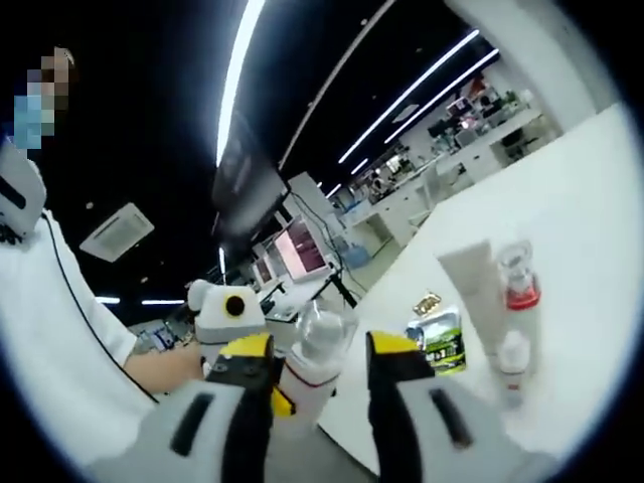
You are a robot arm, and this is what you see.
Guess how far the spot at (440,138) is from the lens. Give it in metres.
3.96 meters.

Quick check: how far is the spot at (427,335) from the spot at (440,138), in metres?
5.18 meters.

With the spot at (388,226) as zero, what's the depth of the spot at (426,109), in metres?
1.01 meters.

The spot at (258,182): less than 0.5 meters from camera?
Nope.

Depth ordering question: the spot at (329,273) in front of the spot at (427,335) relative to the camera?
Nope.

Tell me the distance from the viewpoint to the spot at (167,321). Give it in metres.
3.90 meters.

